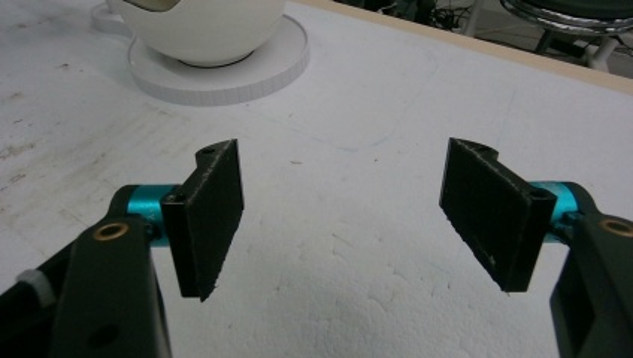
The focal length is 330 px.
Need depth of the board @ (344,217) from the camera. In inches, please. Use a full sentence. The board @ (344,217) lies at roughly 7.6 in from the camera.
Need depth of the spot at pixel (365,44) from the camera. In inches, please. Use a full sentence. The spot at pixel (365,44) lies at roughly 13.2 in from the camera.
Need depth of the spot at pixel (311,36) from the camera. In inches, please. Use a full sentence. The spot at pixel (311,36) lies at roughly 13.7 in from the camera.
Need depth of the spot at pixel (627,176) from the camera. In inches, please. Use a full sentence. The spot at pixel (627,176) lies at roughly 8.6 in from the camera.
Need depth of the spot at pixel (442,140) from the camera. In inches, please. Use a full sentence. The spot at pixel (442,140) lies at roughly 9.4 in from the camera.
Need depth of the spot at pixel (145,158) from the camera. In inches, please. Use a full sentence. The spot at pixel (145,158) lies at roughly 8.6 in from the camera.
